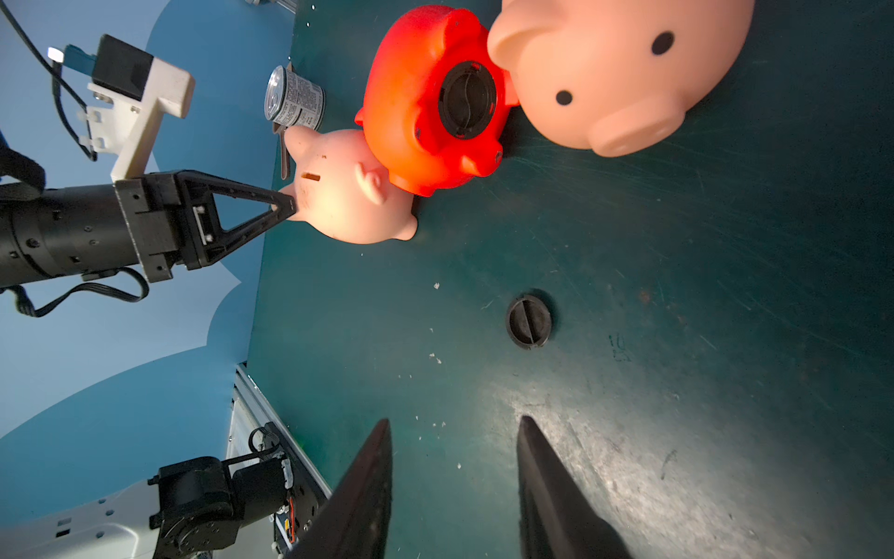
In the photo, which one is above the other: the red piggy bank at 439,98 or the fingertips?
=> The red piggy bank at 439,98.
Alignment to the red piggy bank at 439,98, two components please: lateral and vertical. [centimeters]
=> Left by 0.6 centimetres and up by 8.7 centimetres.
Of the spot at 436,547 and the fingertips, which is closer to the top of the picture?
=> The fingertips.
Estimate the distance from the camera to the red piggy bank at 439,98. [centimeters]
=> 20.3 centimetres.
